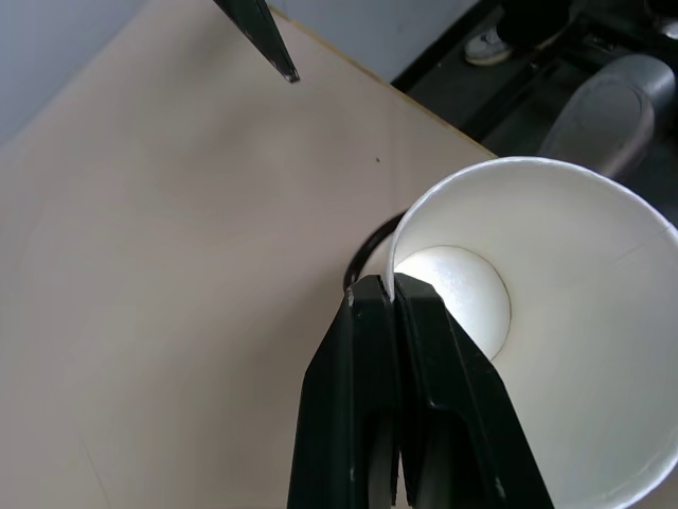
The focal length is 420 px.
Prompt: For this image, is the spot at (531,283) less than 6.7 cm away from the camera? True or false?
Response: False.

Prompt: Compare the depth of the spot at (411,322) and the spot at (262,29). Which is farther?
Response: The spot at (262,29).

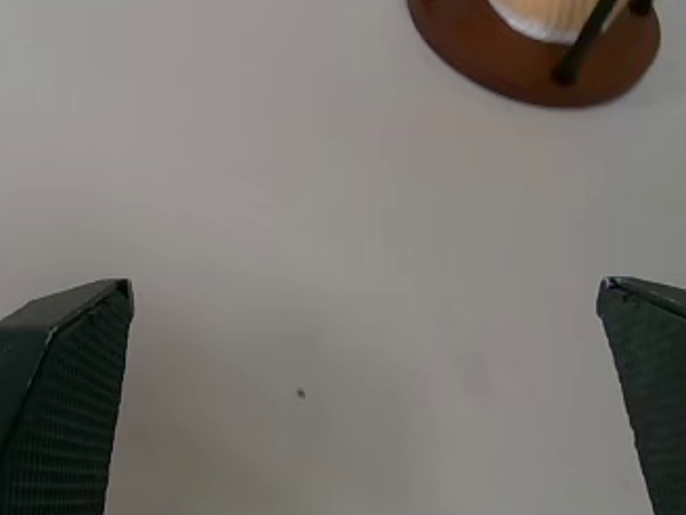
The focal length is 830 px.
Prompt: For this image, is the spot at (657,398) less than 13 cm away from the camera? True or false?
Response: True.

